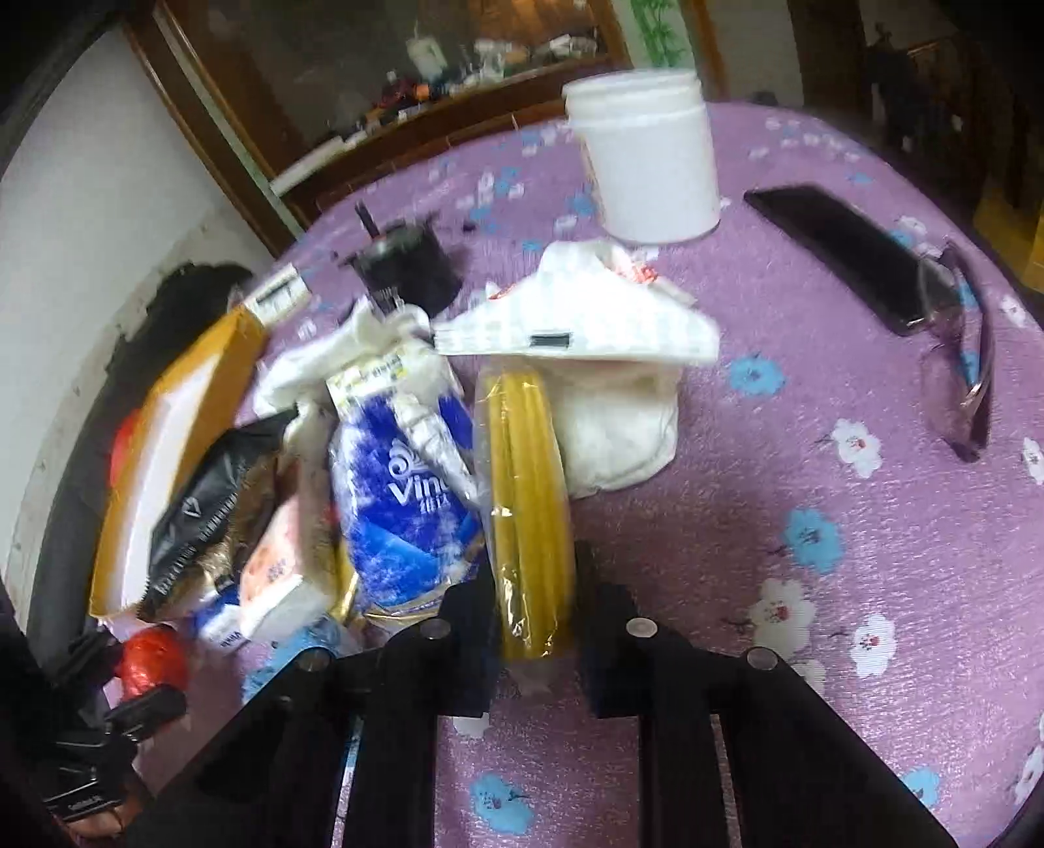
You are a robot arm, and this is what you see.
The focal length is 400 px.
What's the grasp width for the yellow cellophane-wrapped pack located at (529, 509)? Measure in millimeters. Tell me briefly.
21 millimeters wide.
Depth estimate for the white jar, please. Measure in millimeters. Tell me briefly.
Maybe 169 millimeters.
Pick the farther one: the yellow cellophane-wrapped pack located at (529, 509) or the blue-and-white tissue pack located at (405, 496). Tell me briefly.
I'd go with the blue-and-white tissue pack.
